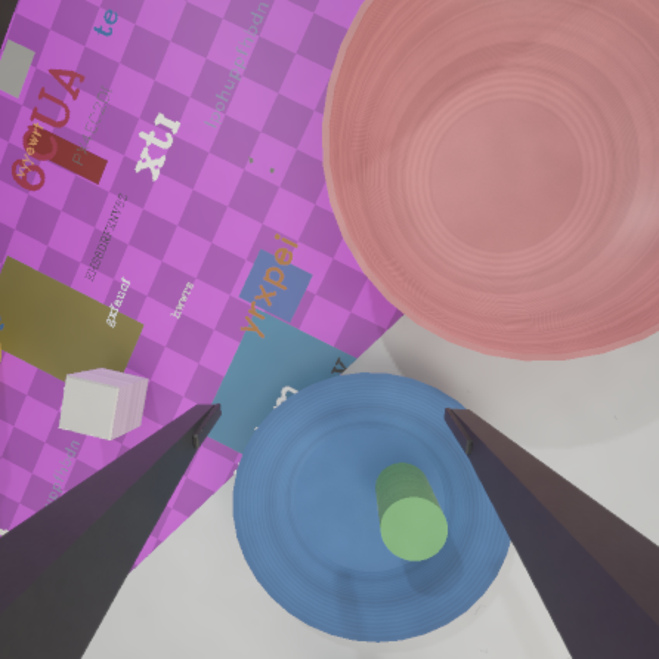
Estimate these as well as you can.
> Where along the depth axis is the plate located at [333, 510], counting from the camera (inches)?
about 8.3 inches
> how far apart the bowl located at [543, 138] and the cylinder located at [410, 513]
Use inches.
about 8.0 inches
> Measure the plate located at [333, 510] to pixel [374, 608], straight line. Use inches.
about 2.3 inches
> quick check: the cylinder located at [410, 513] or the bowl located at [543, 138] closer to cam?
the cylinder
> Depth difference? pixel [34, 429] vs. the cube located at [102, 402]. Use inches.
about 1.4 inches
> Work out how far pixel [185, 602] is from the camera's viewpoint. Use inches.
about 8.7 inches
